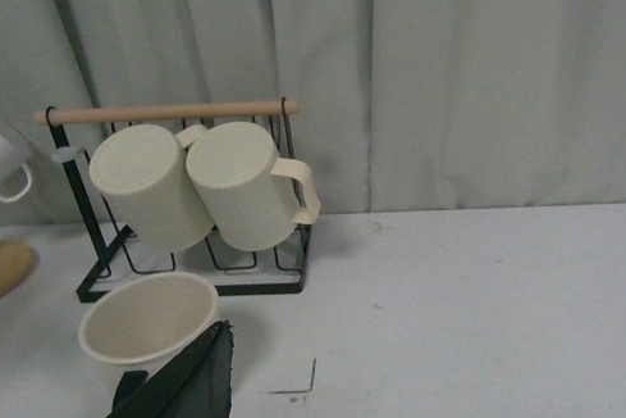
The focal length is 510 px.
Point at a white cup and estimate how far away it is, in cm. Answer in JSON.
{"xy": [137, 166], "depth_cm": 41.5}
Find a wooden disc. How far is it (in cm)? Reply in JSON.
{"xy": [0, 264], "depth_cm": 54.8}
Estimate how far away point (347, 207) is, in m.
0.63
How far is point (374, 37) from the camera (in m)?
0.49
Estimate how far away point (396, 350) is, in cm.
44.2
